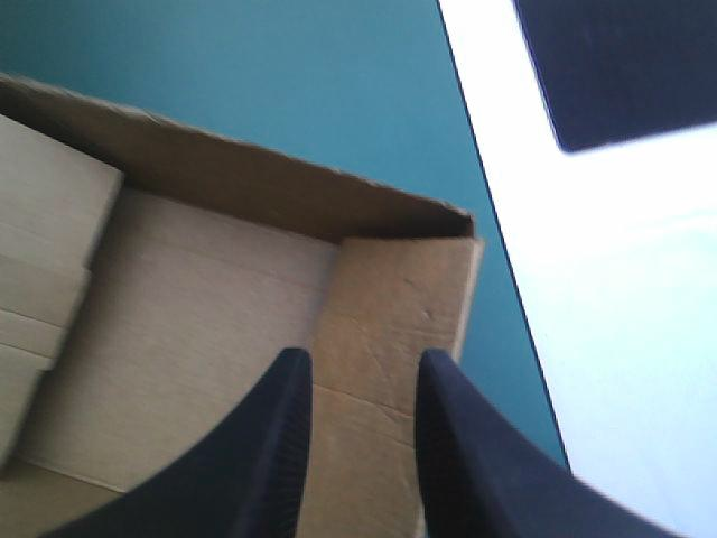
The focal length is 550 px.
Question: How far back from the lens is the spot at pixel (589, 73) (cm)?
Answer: 39.9 cm

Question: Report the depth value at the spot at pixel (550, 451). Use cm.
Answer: 34.1 cm

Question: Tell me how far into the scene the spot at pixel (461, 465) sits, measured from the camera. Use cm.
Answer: 7.9 cm

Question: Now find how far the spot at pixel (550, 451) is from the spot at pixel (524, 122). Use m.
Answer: 0.217 m

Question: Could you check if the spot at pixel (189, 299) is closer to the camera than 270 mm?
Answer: no

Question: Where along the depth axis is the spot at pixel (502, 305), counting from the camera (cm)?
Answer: 36.0 cm

